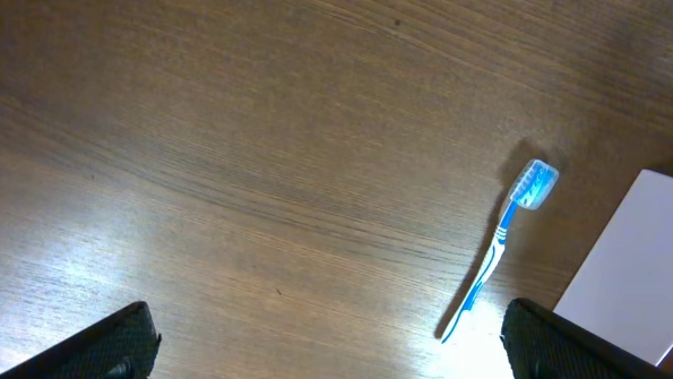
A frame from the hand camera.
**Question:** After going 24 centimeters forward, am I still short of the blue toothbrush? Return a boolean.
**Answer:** false

